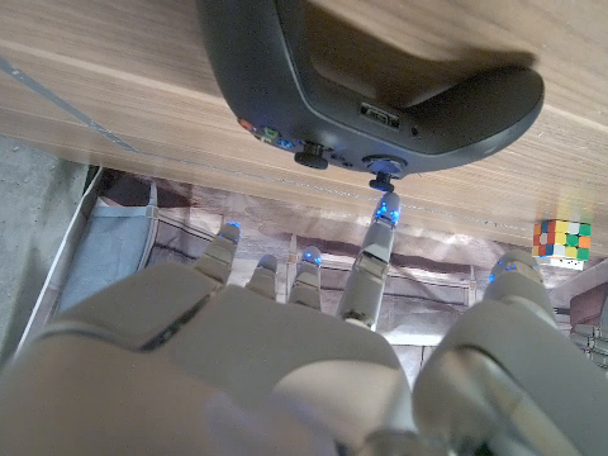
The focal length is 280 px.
Estimate depth: the spot at pixel (94, 260). Report lengths in centimeters. Round it. Answer in a sentence.
The camera depth at the spot at pixel (94, 260) is 65 centimetres.

What distance is the spot at pixel (28, 184) from the camera at? Report lengths in centimeters. Round it. Answer in a sentence.
The range from the camera to the spot at pixel (28, 184) is 61 centimetres.

Estimate depth: the spot at pixel (139, 38). Report lengths in centimeters. Round it. Answer in a sentence.
Measured from the camera, the spot at pixel (139, 38) is 18 centimetres away.

Need depth of the spot at pixel (530, 162) from the camera. Report lengths in centimeters. Round it. Answer in a sentence.
The distance from the camera to the spot at pixel (530, 162) is 23 centimetres.

